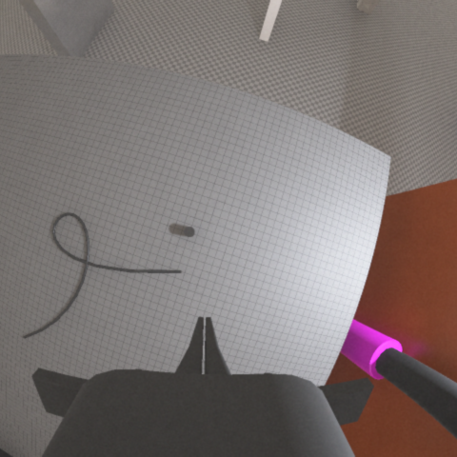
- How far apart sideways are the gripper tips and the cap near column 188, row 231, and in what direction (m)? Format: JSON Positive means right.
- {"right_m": -0.029}
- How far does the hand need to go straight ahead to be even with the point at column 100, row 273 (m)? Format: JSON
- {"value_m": 0.295}
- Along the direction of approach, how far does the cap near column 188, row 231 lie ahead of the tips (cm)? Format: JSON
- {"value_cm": 29.6}
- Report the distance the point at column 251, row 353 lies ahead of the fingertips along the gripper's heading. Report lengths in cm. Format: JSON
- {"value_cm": 27.4}
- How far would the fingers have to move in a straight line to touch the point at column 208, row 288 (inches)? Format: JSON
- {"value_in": 12.3}
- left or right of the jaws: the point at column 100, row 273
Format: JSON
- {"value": "left"}
